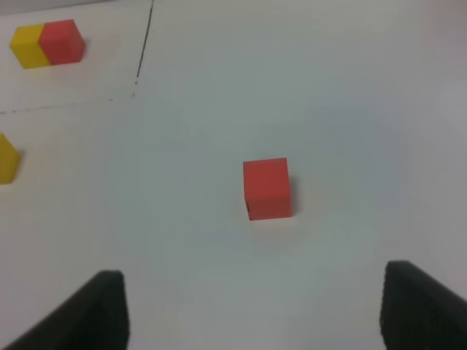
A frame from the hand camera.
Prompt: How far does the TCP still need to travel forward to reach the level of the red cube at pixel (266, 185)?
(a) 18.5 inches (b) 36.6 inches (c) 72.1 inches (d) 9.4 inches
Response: d

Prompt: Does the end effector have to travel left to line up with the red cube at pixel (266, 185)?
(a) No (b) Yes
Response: a

